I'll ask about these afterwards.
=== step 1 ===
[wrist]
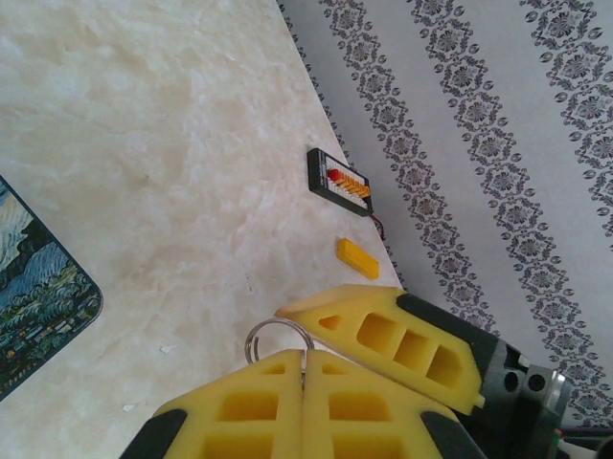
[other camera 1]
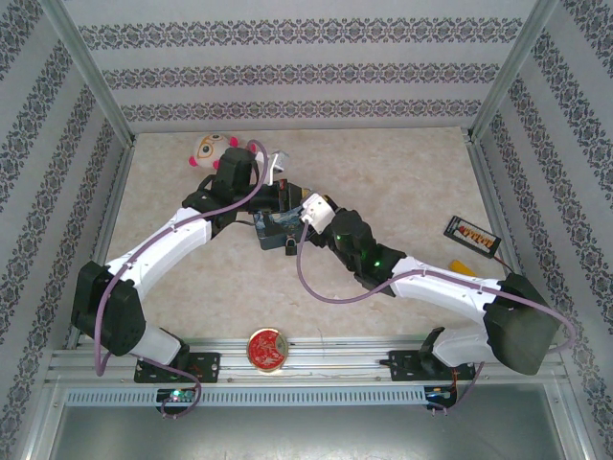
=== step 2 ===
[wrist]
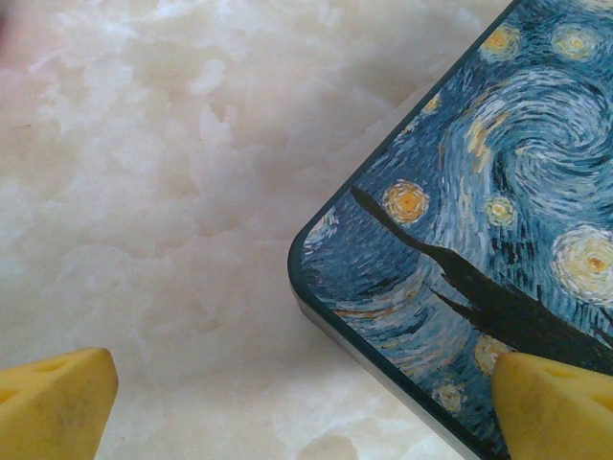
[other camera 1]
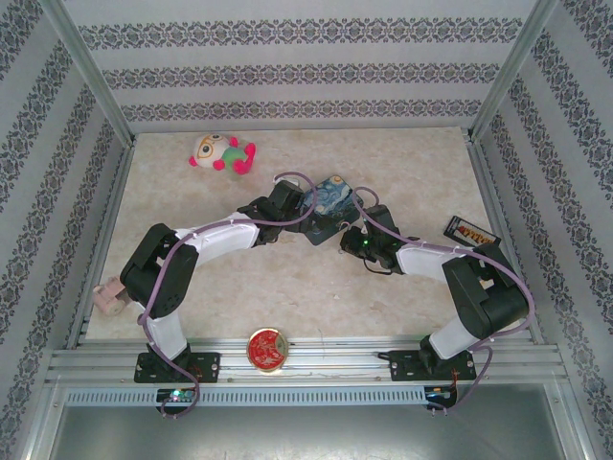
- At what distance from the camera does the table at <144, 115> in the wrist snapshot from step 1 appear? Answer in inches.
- Roughly 14.5 inches.
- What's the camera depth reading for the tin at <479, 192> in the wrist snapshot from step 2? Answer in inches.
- The tin at <479, 192> in the wrist snapshot from step 2 sits about 4.3 inches away.
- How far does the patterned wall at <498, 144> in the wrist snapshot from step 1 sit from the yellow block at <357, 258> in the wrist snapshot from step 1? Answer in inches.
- It's about 11.4 inches.
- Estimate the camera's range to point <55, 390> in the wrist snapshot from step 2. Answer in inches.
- Close to 2.9 inches.
